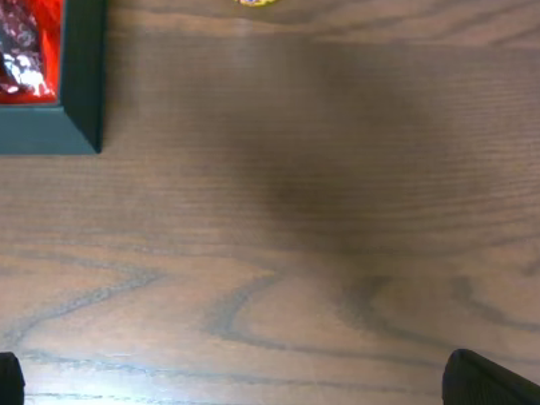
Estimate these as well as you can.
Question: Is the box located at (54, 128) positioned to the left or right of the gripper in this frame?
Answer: left

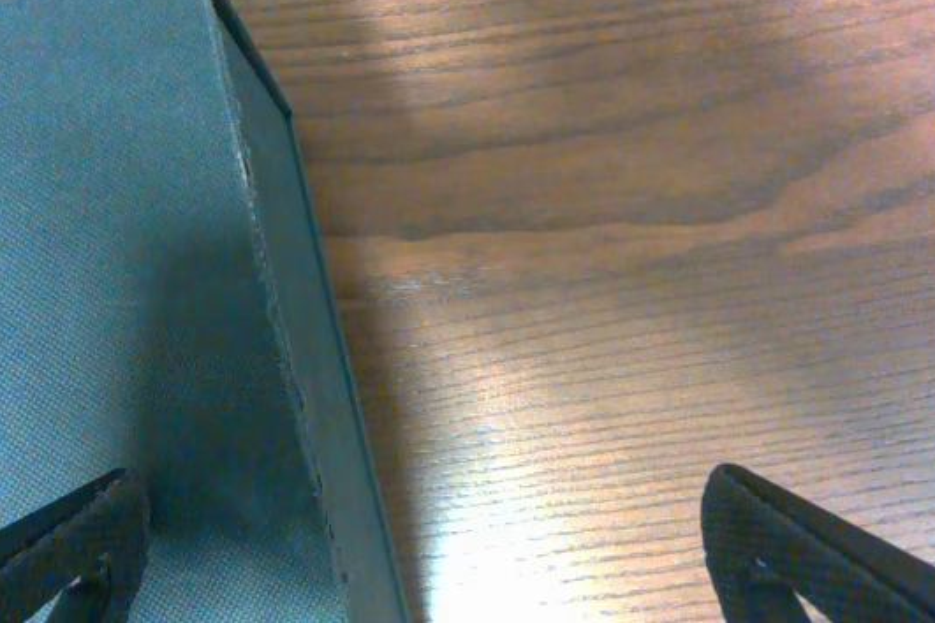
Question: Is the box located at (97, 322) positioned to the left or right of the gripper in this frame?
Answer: left

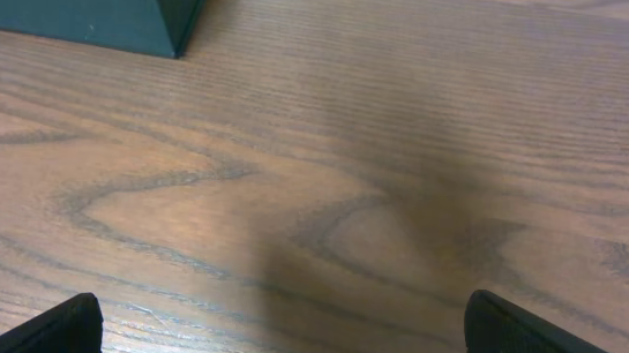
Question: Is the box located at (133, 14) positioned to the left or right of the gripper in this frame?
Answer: left

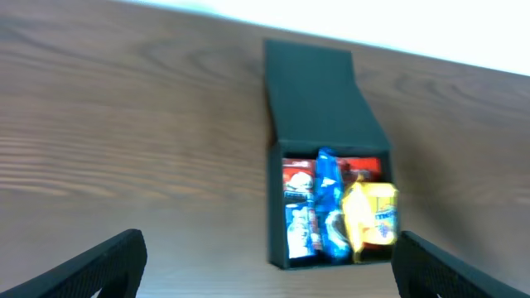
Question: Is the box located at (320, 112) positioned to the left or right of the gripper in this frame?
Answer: right

